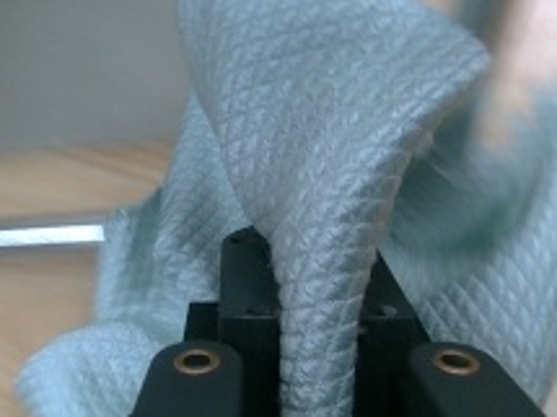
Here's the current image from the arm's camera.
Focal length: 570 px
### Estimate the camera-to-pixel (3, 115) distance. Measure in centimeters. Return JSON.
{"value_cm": 16.2}

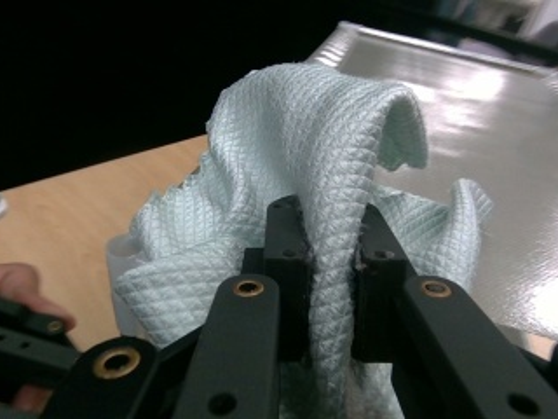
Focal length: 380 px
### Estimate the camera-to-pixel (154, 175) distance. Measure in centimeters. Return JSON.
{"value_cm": 49.0}

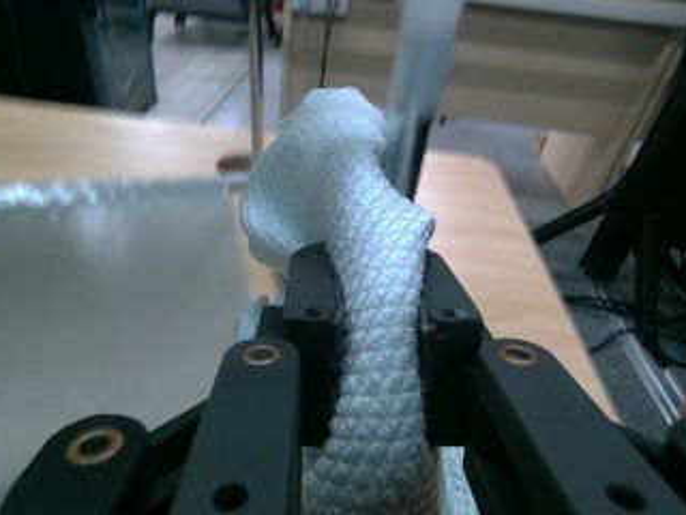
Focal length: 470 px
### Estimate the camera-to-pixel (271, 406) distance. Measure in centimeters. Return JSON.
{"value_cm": 6.0}

